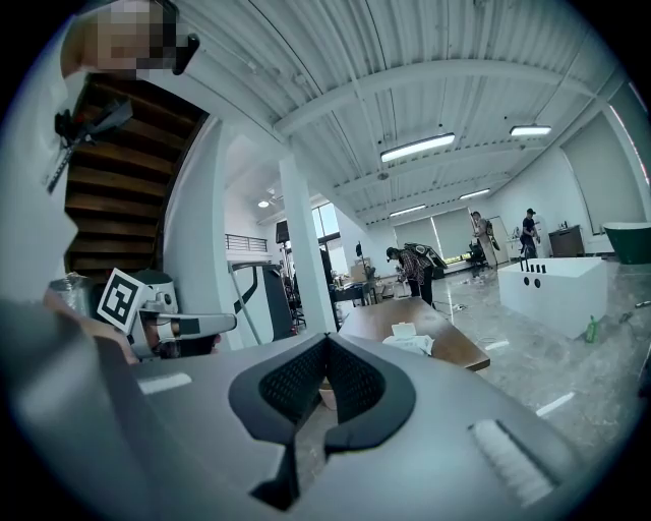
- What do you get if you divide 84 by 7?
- Twelve
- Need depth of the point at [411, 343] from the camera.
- ~47 centimetres
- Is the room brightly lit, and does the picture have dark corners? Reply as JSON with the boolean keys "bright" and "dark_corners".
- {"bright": true, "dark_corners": true}
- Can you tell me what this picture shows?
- A fisheye view from a gripper shows a bright white workshop-like room with a corrugated ceiling, a brown table, a large white box and several people in the background.
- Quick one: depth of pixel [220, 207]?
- ~95 centimetres
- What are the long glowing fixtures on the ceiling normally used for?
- Lighting the room
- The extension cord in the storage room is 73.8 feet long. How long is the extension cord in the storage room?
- The extension cord is 73.8 feet long.
